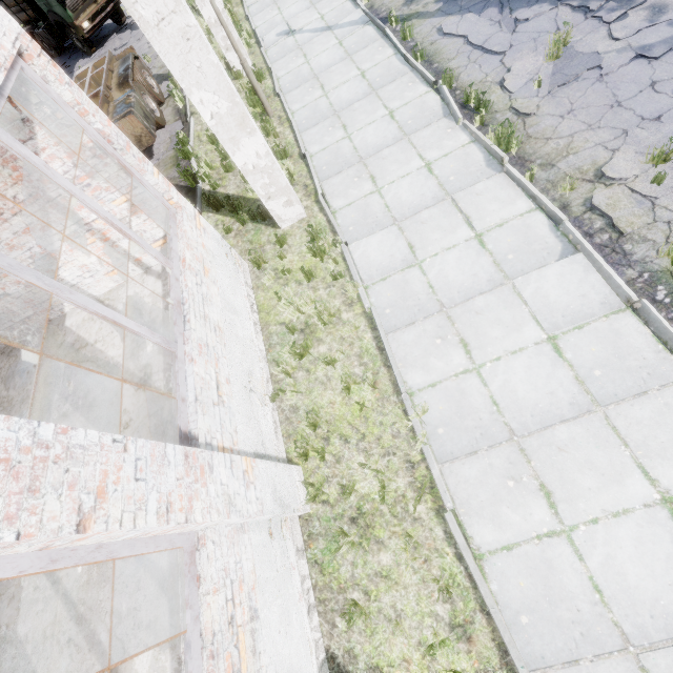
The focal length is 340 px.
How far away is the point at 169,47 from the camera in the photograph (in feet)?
13.9

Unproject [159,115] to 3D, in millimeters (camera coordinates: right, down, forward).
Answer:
(-5665, -7077, 10758)

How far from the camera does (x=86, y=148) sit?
4.24m

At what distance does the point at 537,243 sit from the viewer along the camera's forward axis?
5.02 metres

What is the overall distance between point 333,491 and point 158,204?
4.92 metres

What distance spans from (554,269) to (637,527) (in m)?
3.17

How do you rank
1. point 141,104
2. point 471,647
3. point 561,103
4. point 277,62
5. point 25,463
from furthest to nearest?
point 277,62
point 141,104
point 561,103
point 471,647
point 25,463

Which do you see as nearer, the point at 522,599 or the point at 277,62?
the point at 522,599

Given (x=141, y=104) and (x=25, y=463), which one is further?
(x=141, y=104)

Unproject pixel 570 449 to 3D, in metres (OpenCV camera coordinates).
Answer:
(2.70, 1.30, 3.88)

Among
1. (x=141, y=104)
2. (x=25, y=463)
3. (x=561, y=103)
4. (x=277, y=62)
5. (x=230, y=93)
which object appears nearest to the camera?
(x=25, y=463)

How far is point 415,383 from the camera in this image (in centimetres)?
479

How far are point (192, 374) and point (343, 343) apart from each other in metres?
2.44

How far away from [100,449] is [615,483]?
190 inches

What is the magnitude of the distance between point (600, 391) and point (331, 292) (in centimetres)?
403

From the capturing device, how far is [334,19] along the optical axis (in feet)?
32.8

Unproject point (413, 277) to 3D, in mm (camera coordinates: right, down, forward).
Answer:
(1266, -973, 5512)

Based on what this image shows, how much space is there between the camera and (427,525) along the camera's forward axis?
405 centimetres

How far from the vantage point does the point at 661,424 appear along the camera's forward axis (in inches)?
145

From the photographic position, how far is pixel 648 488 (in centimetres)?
352

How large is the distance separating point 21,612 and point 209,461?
3568 millimetres

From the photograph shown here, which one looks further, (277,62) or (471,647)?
(277,62)

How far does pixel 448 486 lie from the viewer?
4.14 metres
